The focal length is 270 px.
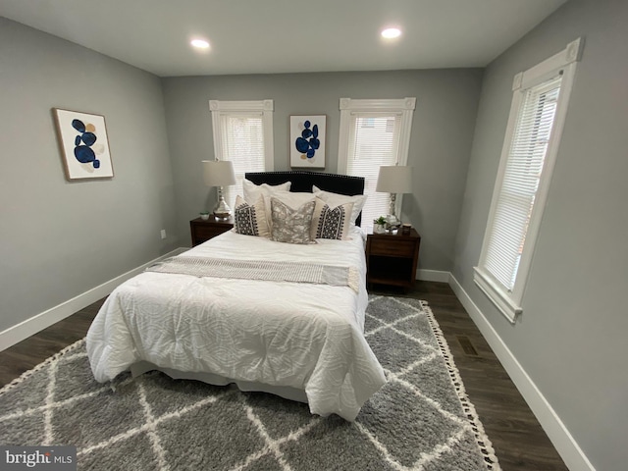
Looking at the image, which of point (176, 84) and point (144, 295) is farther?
point (176, 84)

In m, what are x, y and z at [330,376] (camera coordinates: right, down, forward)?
(0.08, 0.74, 1.40)

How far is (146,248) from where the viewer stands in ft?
11.2

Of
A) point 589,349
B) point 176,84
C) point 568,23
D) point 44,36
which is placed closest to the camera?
point 589,349

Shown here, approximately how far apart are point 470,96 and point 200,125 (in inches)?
127

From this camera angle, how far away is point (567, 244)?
1487mm

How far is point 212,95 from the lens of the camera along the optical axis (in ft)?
11.0

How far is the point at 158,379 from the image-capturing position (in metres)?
1.82

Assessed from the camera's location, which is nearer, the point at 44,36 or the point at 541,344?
the point at 541,344

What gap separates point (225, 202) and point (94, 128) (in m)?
1.46

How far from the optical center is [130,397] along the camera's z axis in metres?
1.67

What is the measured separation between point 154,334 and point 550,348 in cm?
235

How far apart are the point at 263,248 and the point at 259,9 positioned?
5.77 ft

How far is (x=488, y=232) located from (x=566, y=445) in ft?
5.18

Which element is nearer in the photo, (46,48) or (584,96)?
(584,96)

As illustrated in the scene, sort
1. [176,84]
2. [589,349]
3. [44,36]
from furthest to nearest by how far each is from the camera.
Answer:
[176,84], [44,36], [589,349]

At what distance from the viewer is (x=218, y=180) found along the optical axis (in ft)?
10.6

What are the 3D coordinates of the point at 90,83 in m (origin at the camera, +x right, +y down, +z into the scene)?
(-2.14, -1.46, 2.57)

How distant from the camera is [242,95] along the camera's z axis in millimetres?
3297

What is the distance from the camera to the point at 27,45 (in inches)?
81.8

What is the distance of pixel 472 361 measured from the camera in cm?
205

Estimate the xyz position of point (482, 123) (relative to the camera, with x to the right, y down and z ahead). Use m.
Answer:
(1.75, -1.17, 2.78)

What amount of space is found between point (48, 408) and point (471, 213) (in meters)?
3.73
